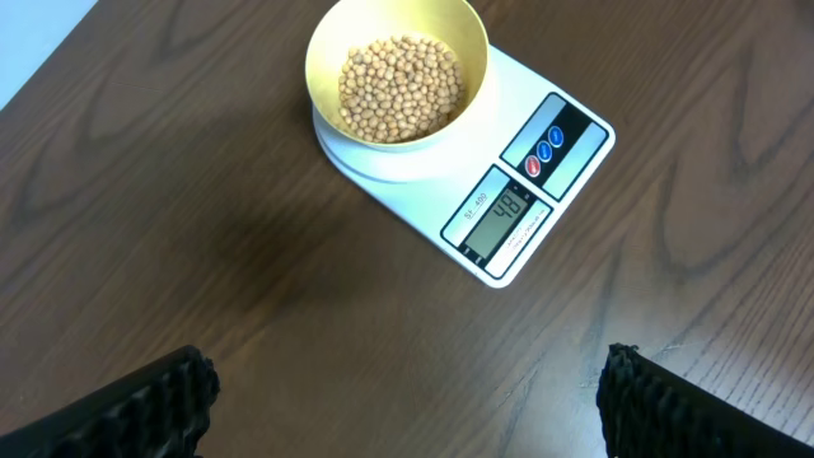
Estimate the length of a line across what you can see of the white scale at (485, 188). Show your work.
True size ≈ 15.1 cm
Opposite edges: (398, 215), (514, 60)
Size in the image = √((514 - 398)² + (215 - 60)²) = 194 px
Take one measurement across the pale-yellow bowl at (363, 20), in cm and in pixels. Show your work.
True size ≈ 11.7 cm
Opposite edges: (307, 75), (485, 75)
Size in the image = 485 - 307 = 178 px
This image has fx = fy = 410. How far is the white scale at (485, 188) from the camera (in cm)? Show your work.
Distance from the camera = focal length · true size / size in the image = 410 · 15.1 / 194 = 31.9 cm
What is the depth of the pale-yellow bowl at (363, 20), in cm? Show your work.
Distance from the camera = focal length · true size / size in the image = 410 · 11.7 / 178 = 26.9 cm
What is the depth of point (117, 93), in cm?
38.3
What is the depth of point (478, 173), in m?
0.305
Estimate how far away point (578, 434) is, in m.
0.280
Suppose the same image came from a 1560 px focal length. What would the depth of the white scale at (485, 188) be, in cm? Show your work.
Distance from the camera = focal length · true size / size in the image = 1560 · 15.1 / 194 = 121.4 cm
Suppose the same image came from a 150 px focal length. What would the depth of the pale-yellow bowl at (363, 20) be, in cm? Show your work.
Distance from the camera = focal length · true size / size in the image = 150 · 11.7 / 178 = 9.9 cm
